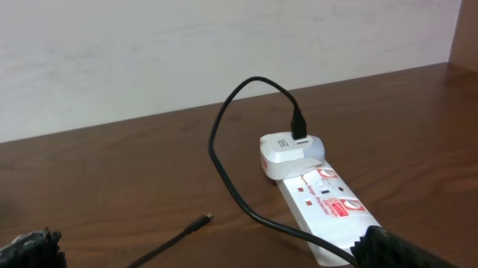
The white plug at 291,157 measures 7.0 cm across.
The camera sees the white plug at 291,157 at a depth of 33.0 cm.
